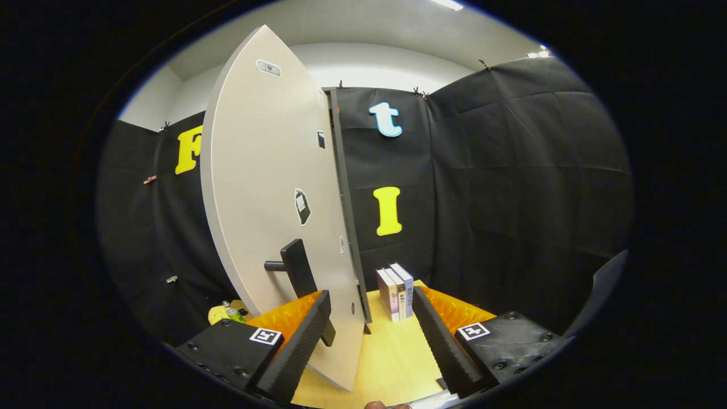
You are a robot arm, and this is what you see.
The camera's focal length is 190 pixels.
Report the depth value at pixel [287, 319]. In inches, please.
about 3.7 in
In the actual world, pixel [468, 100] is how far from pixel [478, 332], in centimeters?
about 98.0 cm
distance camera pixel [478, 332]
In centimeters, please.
about 6.1 cm
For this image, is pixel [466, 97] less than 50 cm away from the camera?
no
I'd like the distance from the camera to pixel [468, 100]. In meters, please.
about 0.633 m
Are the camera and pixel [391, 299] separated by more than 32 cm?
yes
